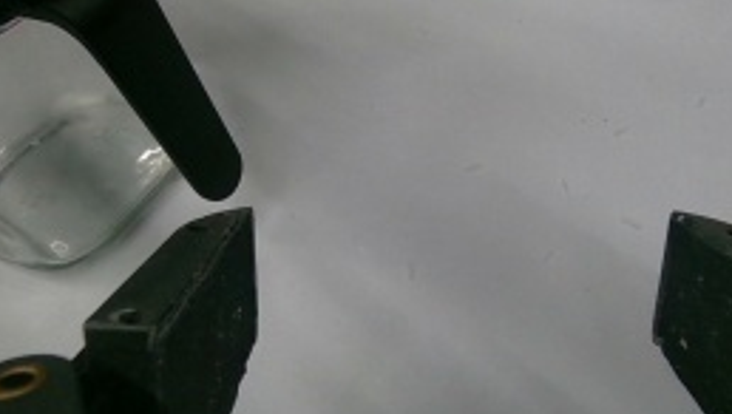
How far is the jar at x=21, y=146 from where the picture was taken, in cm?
14.8 cm.
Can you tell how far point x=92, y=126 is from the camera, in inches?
6.3 in.
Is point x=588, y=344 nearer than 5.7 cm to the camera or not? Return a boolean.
False
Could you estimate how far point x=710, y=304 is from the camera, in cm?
8.2 cm.
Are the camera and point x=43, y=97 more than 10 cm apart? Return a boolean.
True
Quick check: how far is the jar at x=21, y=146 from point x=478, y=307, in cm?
11.3 cm.
